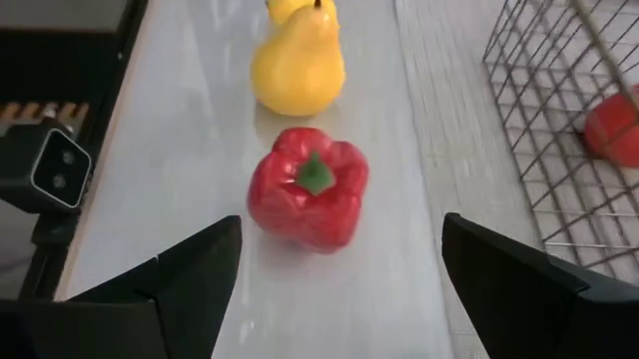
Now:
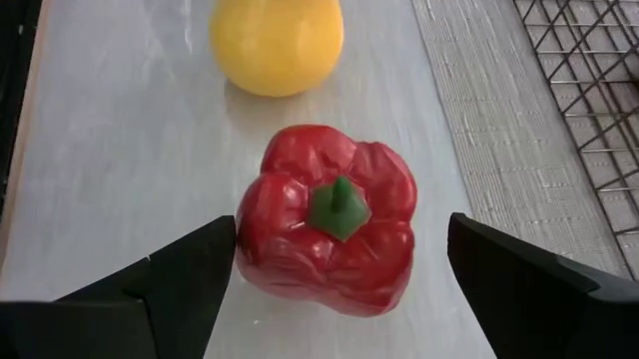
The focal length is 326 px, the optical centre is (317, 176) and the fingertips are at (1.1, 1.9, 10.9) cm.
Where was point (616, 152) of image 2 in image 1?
[558, 185]
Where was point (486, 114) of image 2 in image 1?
[452, 145]
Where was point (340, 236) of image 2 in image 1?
[312, 191]
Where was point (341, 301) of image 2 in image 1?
[312, 235]
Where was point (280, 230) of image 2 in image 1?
[276, 182]
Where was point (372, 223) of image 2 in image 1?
[335, 188]
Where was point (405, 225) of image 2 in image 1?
[356, 192]
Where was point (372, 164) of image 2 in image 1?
[341, 154]
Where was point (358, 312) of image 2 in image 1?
[324, 246]
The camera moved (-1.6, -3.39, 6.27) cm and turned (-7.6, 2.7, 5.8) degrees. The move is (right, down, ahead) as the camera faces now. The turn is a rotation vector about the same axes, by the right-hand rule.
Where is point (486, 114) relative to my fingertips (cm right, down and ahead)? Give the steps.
Same point in image 1: (452, 145)
Lens distortion: small
With the camera's turn undone = (452, 145) rotated by (7.6, -2.7, -5.8) degrees = (431, 89)
Disparity in x = 431 − 486 = -55 px
Pixels from centre = 431 − 317 = 114 px
Depth = (focal length × move right − pixels from centre × move ahead) / disparity = (326 × (-1.6) − 114 × 6.27) / (-55) = (-521.6 − 714.78) / (-55) = -1236.38 / (-55) = 22.5 cm
Right of the camera ≈ 11.8 cm
Down from the camera ≈ -4.4 cm
Offset = (right, down, depth) − fingertips = (11.8, -4.4, 22.5) − (1.1, 1.9, 10.9) = (10.7, -6.3, 11.6) cm
Between the fingers? no
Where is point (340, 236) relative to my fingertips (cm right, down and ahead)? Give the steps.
Same point in image 1: (312, 191)
Lens distortion: small
With the camera's turn undone = (312, 191) rotated by (7.6, -2.7, -5.8) degrees = (296, 149)
Disparity in y = 149 − 236 = -87 px
Pixels from centre = 149 − 176 = -27 px
Depth = (focal length × move down − pixels from centre × move ahead) / disparity = (326 × (-3.39) − (-27) × 6.27) / (-87) = (-1105.14 − (-169.29)) / (-87) = -935.85 / (-87) = 10.8 cm
Right of the camera = (x − centre x) × depth / focal length = (340 − 317) × 10.8 / 326 = 0.8 cm
Down from the camera = (y − centre y) × depth / focal length = (236 − 176) × 10.8 / 326 = 2.0 cm
Offset = (right, down, depth) − fingertips = (0.8, 2.0, 10.8) − (1.1, 1.9, 10.9) = (-0.3, 0.1, -0.1) cm
Between the fingers? yes
